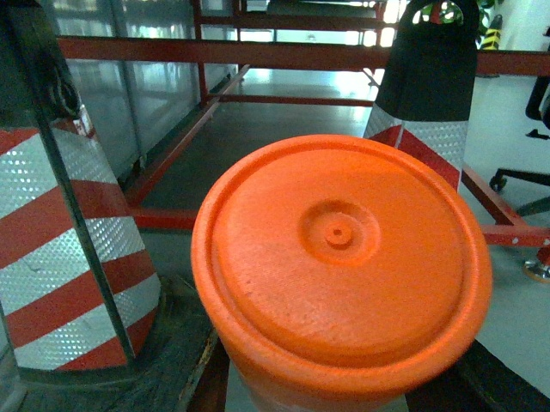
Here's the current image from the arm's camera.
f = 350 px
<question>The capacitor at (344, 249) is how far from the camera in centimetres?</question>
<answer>6 centimeters.</answer>
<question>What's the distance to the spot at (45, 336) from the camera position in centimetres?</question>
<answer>54 centimeters.</answer>
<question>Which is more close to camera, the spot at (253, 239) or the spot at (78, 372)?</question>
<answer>The spot at (253, 239).</answer>
